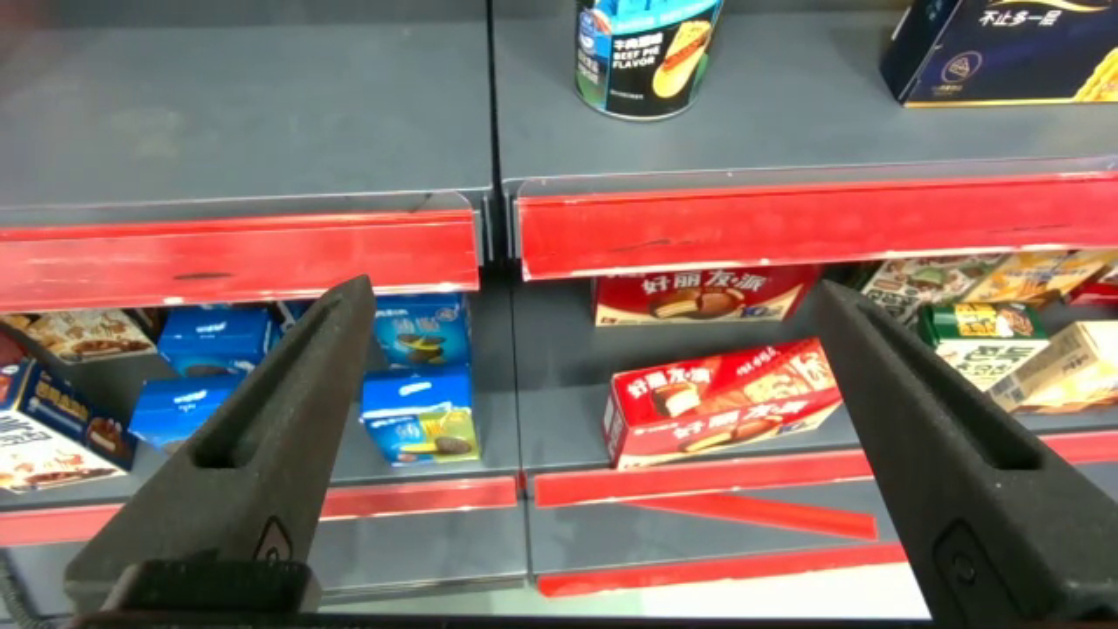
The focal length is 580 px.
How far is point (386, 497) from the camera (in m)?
0.58
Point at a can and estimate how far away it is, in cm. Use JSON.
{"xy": [647, 37], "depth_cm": 27.6}
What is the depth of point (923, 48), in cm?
27.6
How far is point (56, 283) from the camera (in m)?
0.26
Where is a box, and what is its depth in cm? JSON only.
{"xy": [692, 407], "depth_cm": 52.9}
